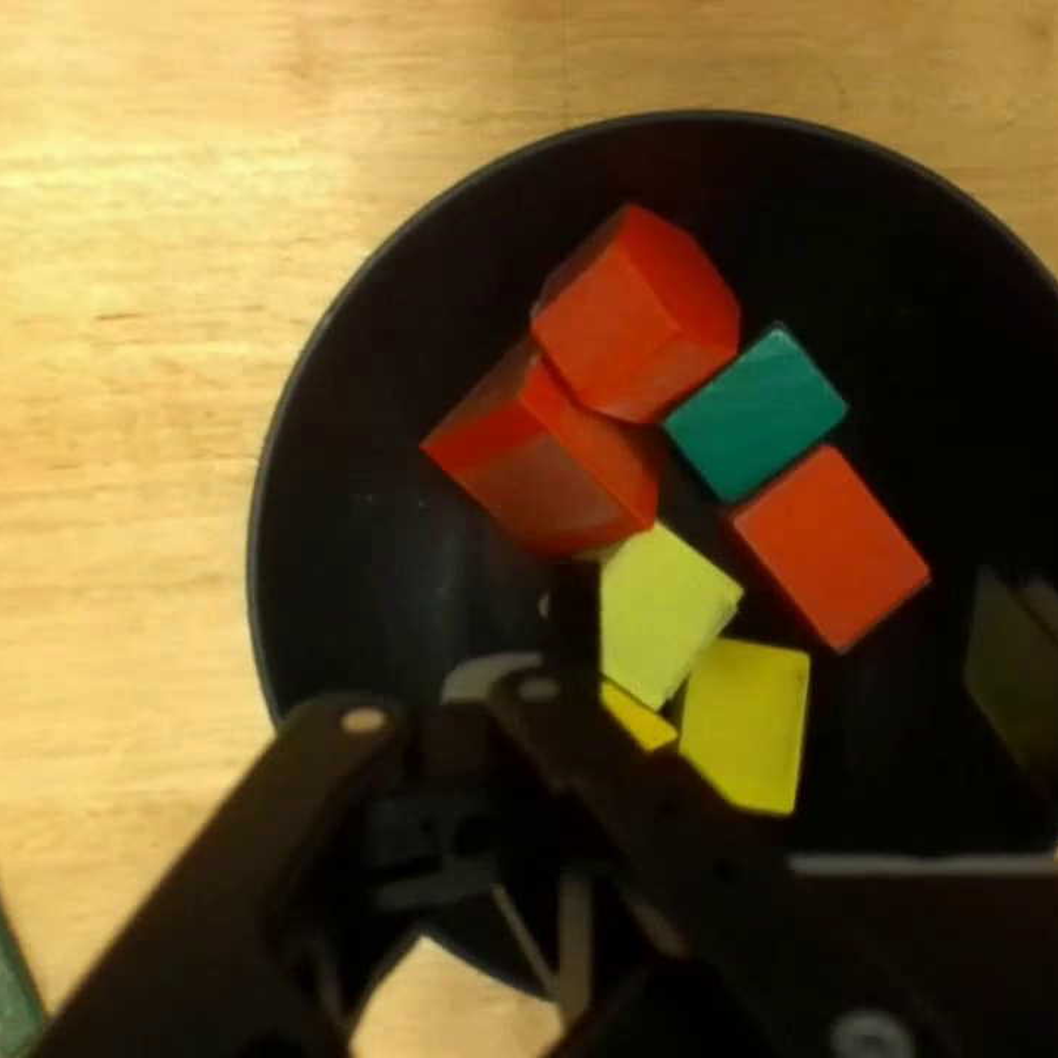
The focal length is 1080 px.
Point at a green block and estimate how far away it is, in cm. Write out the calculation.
Location: (753, 415)
Edge pixels: (719, 373), (792, 462)
Span in pixels = √((792 − 719)² + (462 − 373)²) = 115 px
Physical span ≈ 2.4 cm
Depth = focal length × physical span / span in pixels = 1080 × 2.4 / 115 = 22.5 cm
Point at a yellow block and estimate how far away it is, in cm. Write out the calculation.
Location: (748, 722)
Edge pixels: (679, 717), (805, 735)
Span in pixels = √((805 − 679)² + (735 − 717)²) = 127 px
Physical span ≈ 2.8 cm
Depth = focal length × physical span / span in pixels = 1080 × 2.8 / 127 = 23.8 cm
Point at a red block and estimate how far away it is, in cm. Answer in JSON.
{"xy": [638, 318], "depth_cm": 20.9}
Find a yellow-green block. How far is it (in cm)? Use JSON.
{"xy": [664, 614], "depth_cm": 22.6}
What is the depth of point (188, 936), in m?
0.084
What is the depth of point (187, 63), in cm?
25.2
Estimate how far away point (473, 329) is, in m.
0.223
